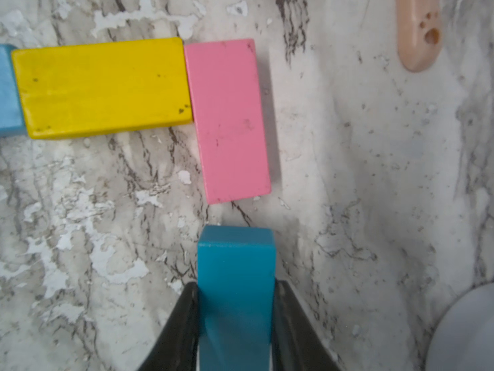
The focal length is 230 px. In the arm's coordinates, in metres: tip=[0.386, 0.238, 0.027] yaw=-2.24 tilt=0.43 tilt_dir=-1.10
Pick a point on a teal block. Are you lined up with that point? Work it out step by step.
Teal block: pixel (236, 261)
Where the gripper would land: (232, 297)
Offset right in the picture ≈ -0.001 m
Offset up in the picture ≈ 0.019 m
Picture right, in the arm's axes = (cos(yaw), sin(yaw)) = (cos(-2.24), sin(-2.24)) = (-0.620, -0.784)
Picture up, in the arm's axes = (-sin(yaw), cos(yaw)) = (0.784, -0.620)
Move = offset right * picture right + offset up * picture up = -0.001 * (-0.620, -0.784) + 0.019 * (0.784, -0.620) = (0.016, -0.011) m
Goal = tip + move = (0.386, 0.238) + (0.016, -0.011) = (0.402, 0.227) m
Length of the move = sqrt(0.016^2 + (-0.011)^2) = 0.019 m
Lined up (within 0.02 m)? 0.019 < 0.02, so yes
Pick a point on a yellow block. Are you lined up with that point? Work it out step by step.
Yellow block: pixel (102, 87)
Where the gripper would land: (232, 297)
Offset right in the picture ≈ -0.049 m
Offset up in the picture ≈ 0.078 m
Picture right, in the arm's axes = (cos(yaw), sin(yaw)) = (cos(-2.24), sin(-2.24)) = (-0.620, -0.784)
Picture up, in the arm's axes = (-sin(yaw), cos(yaw)) = (0.784, -0.620)
Move = offset right * picture right + offset up * picture up = -0.049 * (-0.620, -0.784) + 0.078 * (0.784, -0.620) = (0.092, -0.010) m
Goal = tip + move = (0.386, 0.238) + (0.092, -0.010) = (0.478, 0.228) m
Length of the move = sqrt(0.092^2 + (-0.010)^2) = 0.093 m
Lined up (within 0.02 m)? 0.093 >= 0.02, so no
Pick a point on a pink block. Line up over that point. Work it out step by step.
Pink block: pixel (228, 117)
Where the gripper would land: (232, 297)
Offset right in the picture ≈ -0.002 m
Offset up in the picture ≈ 0.070 m
Picture right, in the arm's axes = (cos(yaw), sin(yaw)) = (cos(-2.24), sin(-2.24)) = (-0.620, -0.784)
Picture up, in the arm's axes = (-sin(yaw), cos(yaw)) = (0.784, -0.620)
Move = offset right * picture right + offset up * picture up = -0.002 * (-0.620, -0.784) + 0.070 * (0.784, -0.620) = (0.056, -0.042) m
Goal = tip + move = (0.386, 0.238) + (0.056, -0.042) = (0.442, 0.196) m
Length of the move = sqrt(0.056^2 + (-0.042)^2) = 0.070 m
Lined up to begin with (within 0.02 m)? 0.070 >= 0.02, so no
